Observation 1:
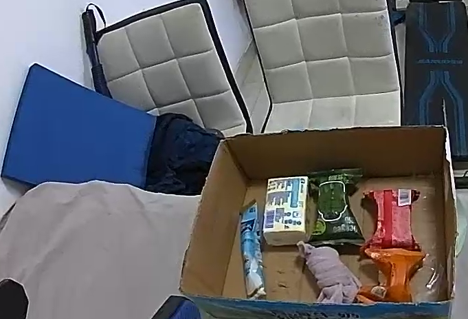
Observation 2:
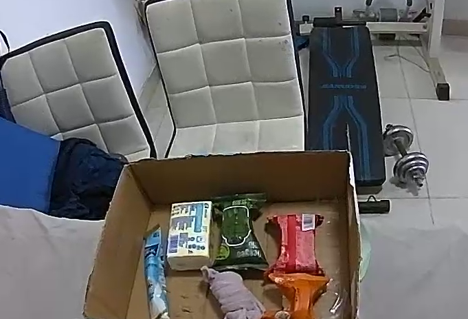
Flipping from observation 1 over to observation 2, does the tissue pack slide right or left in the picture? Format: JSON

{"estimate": "left"}

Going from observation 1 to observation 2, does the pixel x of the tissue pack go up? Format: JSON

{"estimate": "no"}

